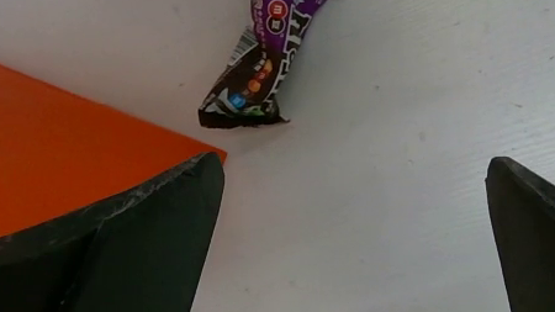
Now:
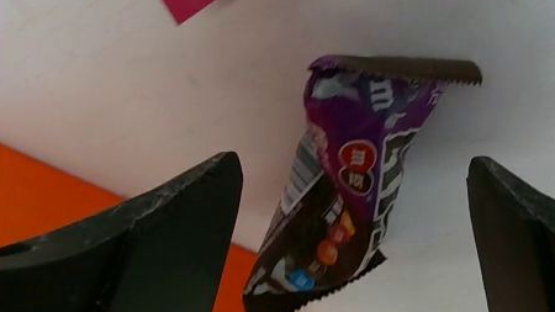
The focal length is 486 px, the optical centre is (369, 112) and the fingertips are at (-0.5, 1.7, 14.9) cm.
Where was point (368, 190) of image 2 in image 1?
[281, 30]
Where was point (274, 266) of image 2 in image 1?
[220, 92]
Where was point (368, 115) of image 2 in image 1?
out of view
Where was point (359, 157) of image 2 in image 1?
[278, 9]
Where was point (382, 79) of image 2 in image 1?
out of view
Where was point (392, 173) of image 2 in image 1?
[295, 31]
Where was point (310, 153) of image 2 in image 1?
[248, 38]
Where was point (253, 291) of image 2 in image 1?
[205, 108]
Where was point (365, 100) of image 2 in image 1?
out of view
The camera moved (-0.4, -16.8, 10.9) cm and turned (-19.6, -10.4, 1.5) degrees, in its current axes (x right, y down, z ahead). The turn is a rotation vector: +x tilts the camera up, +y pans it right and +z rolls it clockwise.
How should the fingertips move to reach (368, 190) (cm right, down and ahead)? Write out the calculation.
In image 1: (281, 30)
Lens distortion: small
Without the rotation = (281, 30) rotated by (19.6, 10.4, -1.5) degrees = (361, -155)
Disparity in y = -155 - 190 = -345 px
Pixels from centre = -155 - 112 = -267 px
Depth = (focal length * move down - pixels from centre * move ahead) / disparity = (486 * (-16.8) - (-267) * 10.9) / (-345) = (-8164.8 - (-2910.3)) / (-345) = -5254.5 / (-345) = 15.2 cm
Right of the camera = (x - centre x) * depth / focal length = (368 - 369) * 15.2 / 486 = 0.0 cm
Down from the camera = (y - centre y) * depth / focal length = (190 - 112) * 15.2 / 486 = 2.4 cm
Offset = (right, down, depth) - fingertips = (0.0, 2.4, 15.2) - (-0.5, 1.7, 14.9) = (0.5, 0.7, 0.3) cm
Between the fingers? yes
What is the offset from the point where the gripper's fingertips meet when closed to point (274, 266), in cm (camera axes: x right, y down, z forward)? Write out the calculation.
In image 1: (220, 92)
Lens distortion: small
Without the rotation = (220, 92) rotated by (19.6, 10.4, -1.5) degrees = (303, -77)
Disparity in y = -77 - 266 = -343 px
Pixels from centre = -77 - 112 = -189 px
Depth = (focal length * move down - pixels from centre * move ahead) / disparity = (486 * (-16.8) - (-189) * 10.9) / (-343) = (-8164.8 - (-2060.1)) / (-343) = -6104.7 / (-343) = 17.8 cm
Right of the camera = (x - centre x) * depth / focal length = (274 - 369) * 17.8 / 486 = -3.5 cm
Down from the camera = (y - centre y) * depth / focal length = (266 - 112) * 17.8 / 486 = 5.6 cm
Offset = (right, down, depth) - fingertips = (-3.5, 5.6, 17.8) - (-0.5, 1.7, 14.9) = (-3.0, 3.9, 2.9) cm
Between the fingers? no
